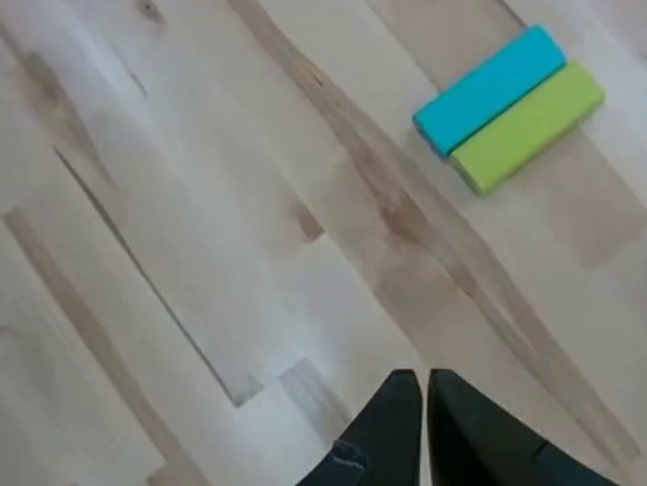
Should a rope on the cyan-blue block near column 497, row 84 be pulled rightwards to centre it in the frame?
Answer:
no
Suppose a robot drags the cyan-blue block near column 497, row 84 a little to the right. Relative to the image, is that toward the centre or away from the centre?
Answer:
away from the centre
